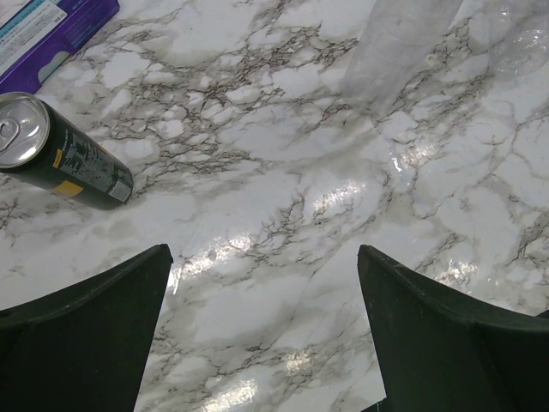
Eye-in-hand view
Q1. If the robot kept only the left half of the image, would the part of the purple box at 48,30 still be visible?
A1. yes

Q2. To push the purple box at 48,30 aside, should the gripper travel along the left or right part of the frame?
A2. left

